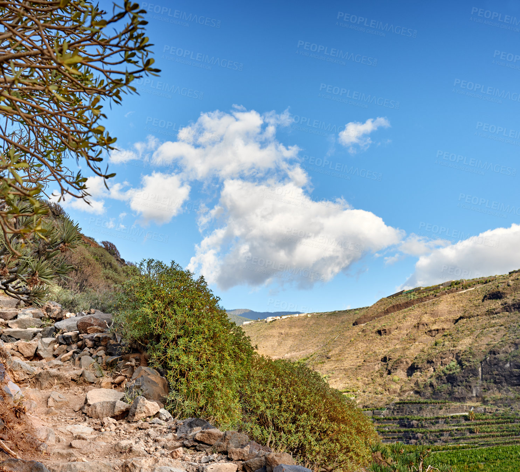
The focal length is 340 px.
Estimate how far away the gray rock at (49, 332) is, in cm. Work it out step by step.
Edges: (40, 332), (56, 332)
True size ≈ 36.9 cm
Apparent size = 56 − 40 = 16 px
Distance from the camera = focal length × true size / apparent size = 340 × 36.9 / 16 = 784.1 cm
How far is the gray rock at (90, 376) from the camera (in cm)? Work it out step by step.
Edges: (81, 376), (96, 376)
True size ≈ 26.2 cm
Apparent size = 96 − 81 = 15 px
Distance from the camera = focal length × true size / apparent size = 340 × 26.2 / 15 = 593.9 cm
